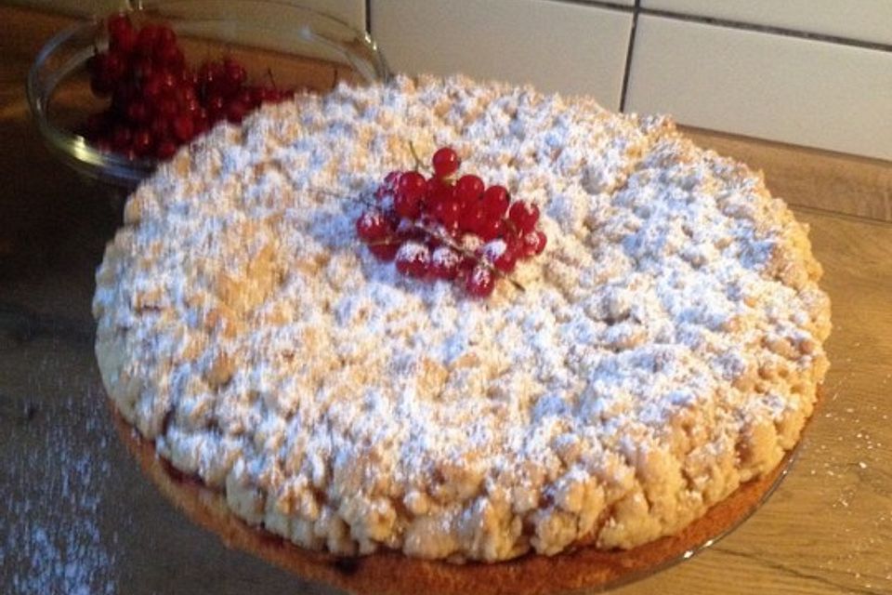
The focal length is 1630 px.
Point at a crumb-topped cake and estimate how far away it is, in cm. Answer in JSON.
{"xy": [445, 366], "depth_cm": 56.1}
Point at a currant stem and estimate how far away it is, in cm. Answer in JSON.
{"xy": [429, 233], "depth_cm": 59.3}
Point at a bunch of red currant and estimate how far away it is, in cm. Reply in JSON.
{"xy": [163, 92], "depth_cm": 72.5}
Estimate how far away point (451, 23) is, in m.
0.805
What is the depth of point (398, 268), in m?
0.593
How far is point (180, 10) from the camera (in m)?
0.825
